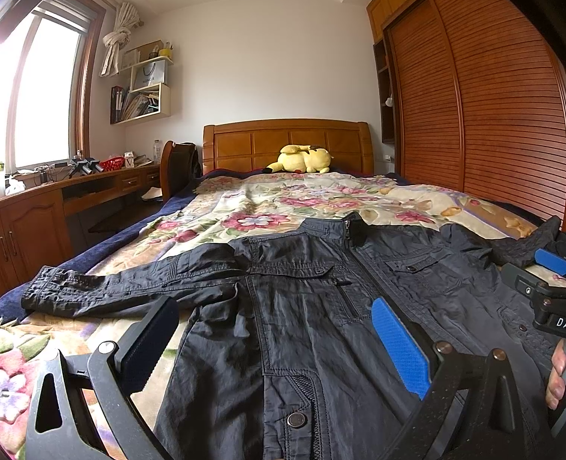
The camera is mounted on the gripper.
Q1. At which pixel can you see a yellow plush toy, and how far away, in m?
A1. x=302, y=158, 1.6 m

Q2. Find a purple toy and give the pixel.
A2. No purple toy in view

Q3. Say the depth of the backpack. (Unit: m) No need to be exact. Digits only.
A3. Not in frame

